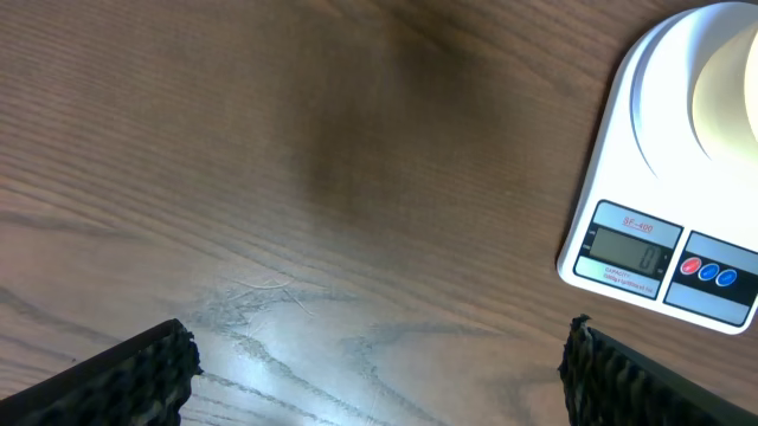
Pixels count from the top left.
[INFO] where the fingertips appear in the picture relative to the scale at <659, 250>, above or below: Below
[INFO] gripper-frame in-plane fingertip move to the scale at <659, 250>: Right by 193 mm; down by 67 mm
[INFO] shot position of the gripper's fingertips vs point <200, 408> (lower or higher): Higher
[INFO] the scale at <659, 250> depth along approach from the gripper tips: 156 mm
